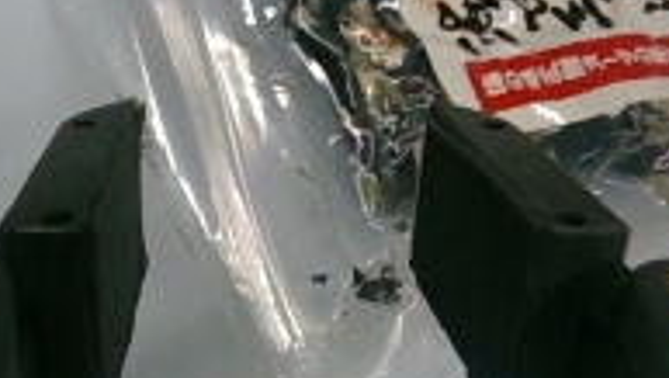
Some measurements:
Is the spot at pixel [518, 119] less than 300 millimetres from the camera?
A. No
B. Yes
B. Yes
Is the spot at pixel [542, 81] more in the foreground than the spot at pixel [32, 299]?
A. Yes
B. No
B. No
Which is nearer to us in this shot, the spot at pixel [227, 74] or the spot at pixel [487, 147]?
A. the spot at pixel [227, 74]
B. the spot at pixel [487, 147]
B. the spot at pixel [487, 147]
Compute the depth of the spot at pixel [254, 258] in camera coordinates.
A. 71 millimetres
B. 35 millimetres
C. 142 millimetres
C. 142 millimetres
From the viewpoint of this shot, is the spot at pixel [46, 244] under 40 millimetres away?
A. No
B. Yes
A. No
